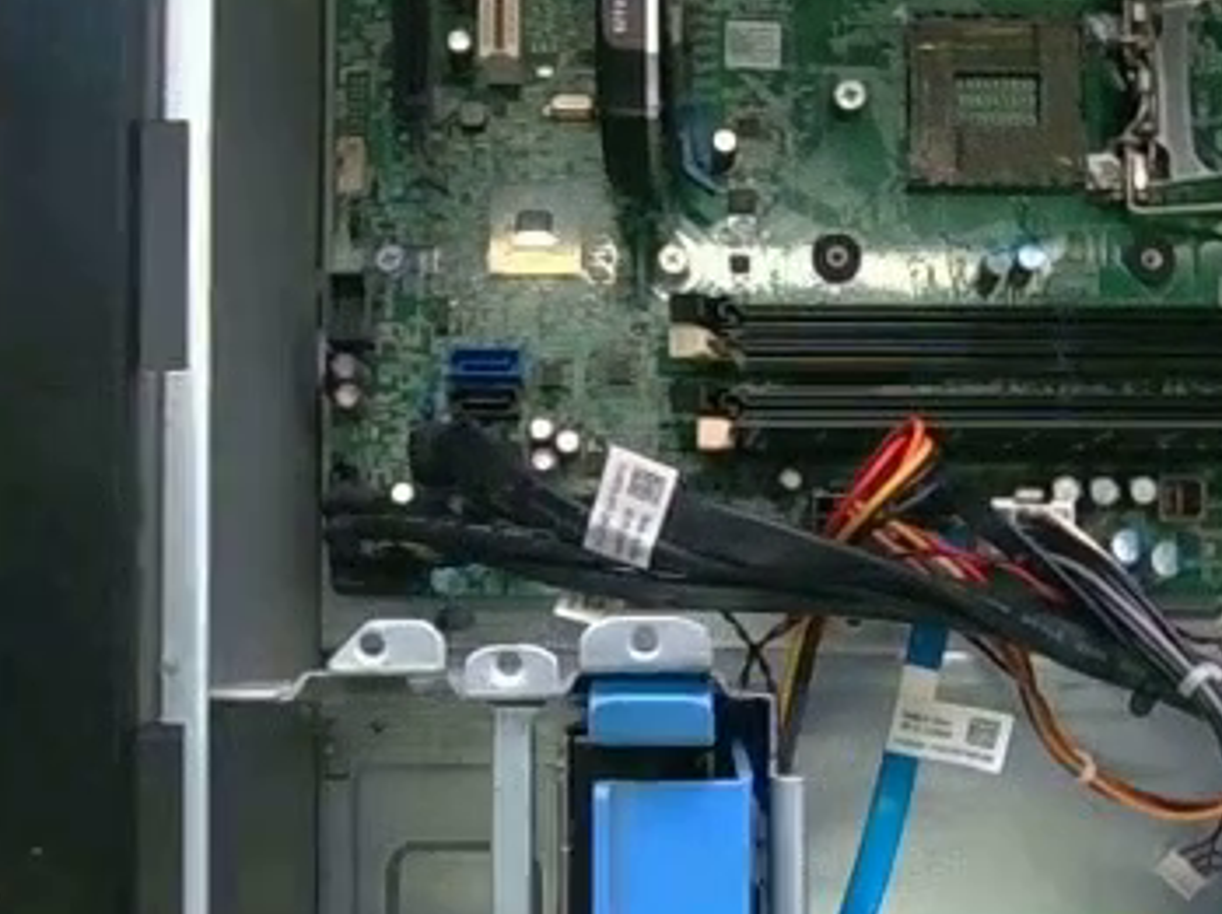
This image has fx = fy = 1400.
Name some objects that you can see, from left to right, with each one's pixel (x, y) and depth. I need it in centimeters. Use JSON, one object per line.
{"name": "perforated metal bracket", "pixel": [386, 649], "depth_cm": 18.4}
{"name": "perforated metal bracket", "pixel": [516, 674], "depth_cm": 18.6}
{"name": "perforated metal bracket", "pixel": [614, 646], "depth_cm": 18.4}
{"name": "blue plastic latch", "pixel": [621, 709], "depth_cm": 18.1}

